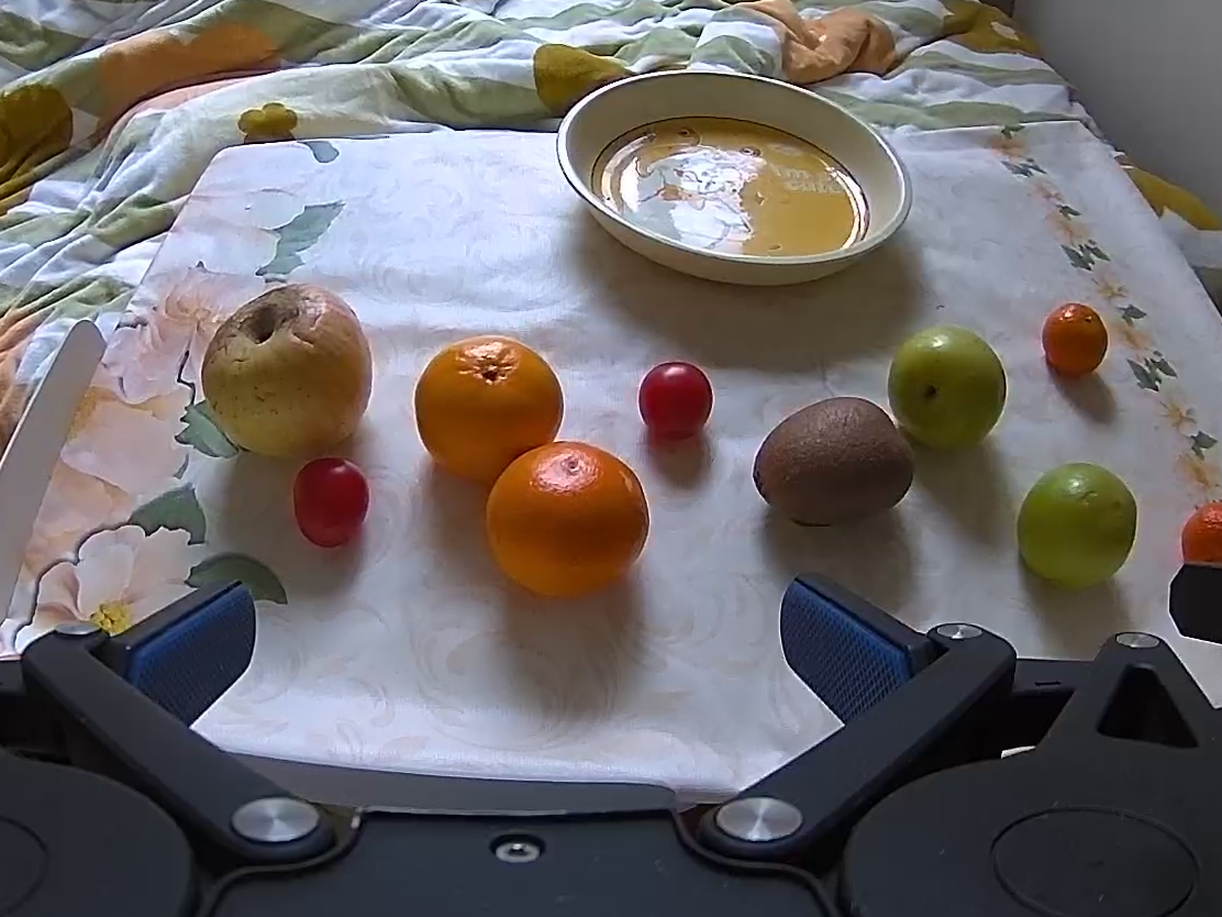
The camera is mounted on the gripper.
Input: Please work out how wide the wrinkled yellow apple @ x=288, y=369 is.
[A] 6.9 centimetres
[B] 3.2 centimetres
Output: [A] 6.9 centimetres
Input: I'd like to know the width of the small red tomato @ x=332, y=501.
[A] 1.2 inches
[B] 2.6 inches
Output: [A] 1.2 inches
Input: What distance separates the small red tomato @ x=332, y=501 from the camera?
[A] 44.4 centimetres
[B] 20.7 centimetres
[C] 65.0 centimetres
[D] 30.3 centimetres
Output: [D] 30.3 centimetres
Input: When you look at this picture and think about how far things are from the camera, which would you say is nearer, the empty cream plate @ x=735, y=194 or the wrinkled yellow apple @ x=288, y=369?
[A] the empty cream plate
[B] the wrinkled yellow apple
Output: [B] the wrinkled yellow apple
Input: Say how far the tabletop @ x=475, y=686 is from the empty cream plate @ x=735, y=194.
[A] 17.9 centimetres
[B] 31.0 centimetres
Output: [B] 31.0 centimetres
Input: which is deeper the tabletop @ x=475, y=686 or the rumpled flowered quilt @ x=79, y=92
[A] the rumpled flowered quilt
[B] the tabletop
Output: [A] the rumpled flowered quilt
